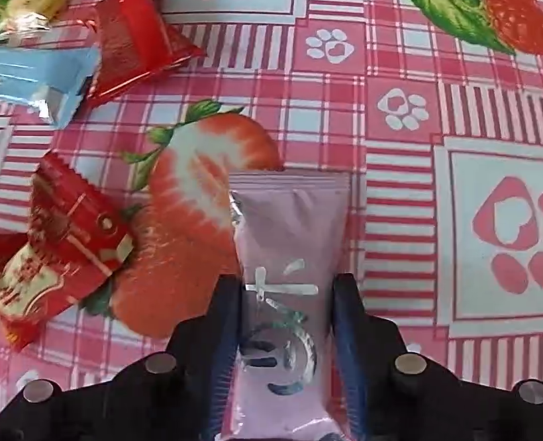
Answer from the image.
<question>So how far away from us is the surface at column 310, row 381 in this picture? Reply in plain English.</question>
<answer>That's 108 millimetres.</answer>
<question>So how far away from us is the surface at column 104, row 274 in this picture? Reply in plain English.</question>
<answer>That's 126 millimetres.</answer>
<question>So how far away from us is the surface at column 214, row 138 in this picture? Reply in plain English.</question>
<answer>That's 146 millimetres.</answer>
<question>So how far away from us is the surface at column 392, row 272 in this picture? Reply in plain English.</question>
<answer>That's 130 millimetres.</answer>
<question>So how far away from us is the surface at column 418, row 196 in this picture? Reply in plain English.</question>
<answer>That's 136 millimetres.</answer>
